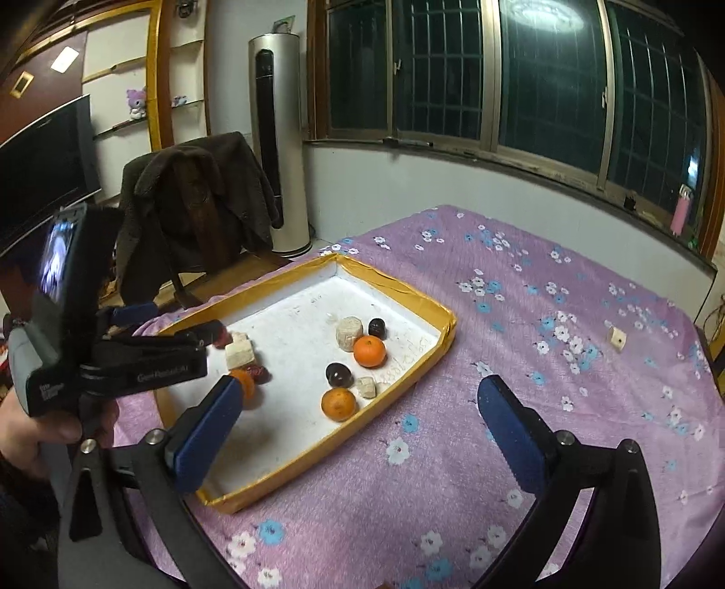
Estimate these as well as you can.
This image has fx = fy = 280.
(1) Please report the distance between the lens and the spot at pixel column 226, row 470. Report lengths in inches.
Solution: Depth: 7.3 inches.
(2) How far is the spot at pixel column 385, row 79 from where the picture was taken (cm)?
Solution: The spot at pixel column 385, row 79 sits about 134.1 centimetres away.
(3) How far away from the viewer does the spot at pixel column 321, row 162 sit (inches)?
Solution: Depth: 72.2 inches.
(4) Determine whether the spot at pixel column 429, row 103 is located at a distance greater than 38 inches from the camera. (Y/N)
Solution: Y
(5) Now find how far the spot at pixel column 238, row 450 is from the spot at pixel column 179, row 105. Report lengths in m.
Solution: It's about 1.930 metres.
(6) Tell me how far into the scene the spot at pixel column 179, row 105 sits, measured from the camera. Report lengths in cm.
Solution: Approximately 115.0 centimetres.
